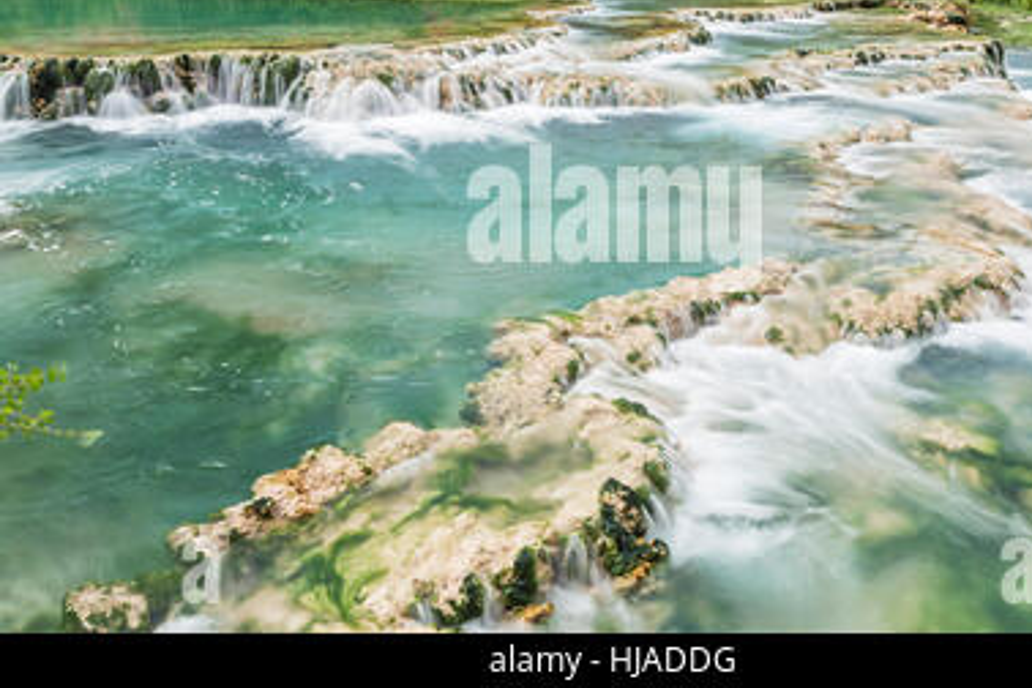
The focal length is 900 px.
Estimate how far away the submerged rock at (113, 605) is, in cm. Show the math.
Edges: (63, 610), (150, 606)
Real size ~ 22.8 cm
Apparent size = sqrt((150 - 63)**2 + (610 - 606)**2) = 87 px
Distance from the camera = focal length * real size / apparent size = 900 * 22.8 / 87 = 235.9 cm
